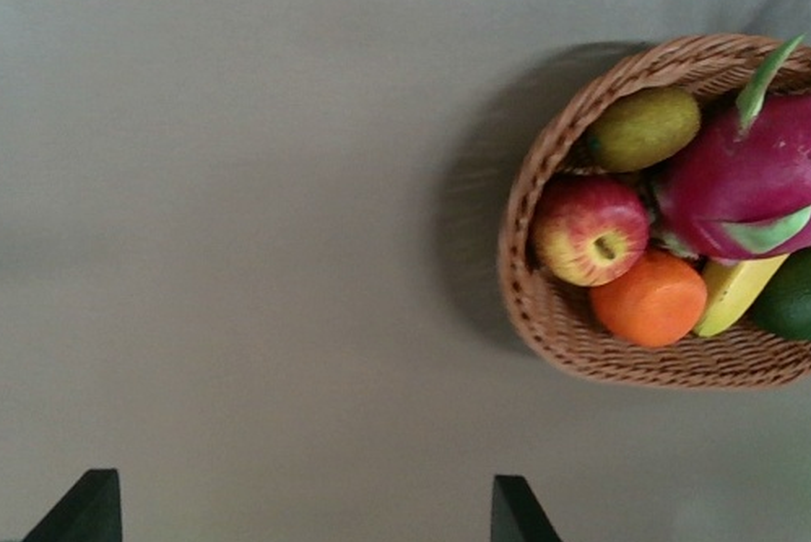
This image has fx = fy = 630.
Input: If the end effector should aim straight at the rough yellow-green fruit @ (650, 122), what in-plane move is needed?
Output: right by 19.3 centimeters, up by 13.3 centimeters
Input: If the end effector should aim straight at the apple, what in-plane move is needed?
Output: right by 16.2 centimeters, up by 6.7 centimeters
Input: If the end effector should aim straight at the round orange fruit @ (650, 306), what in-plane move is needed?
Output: right by 21.5 centimeters, up by 1.6 centimeters
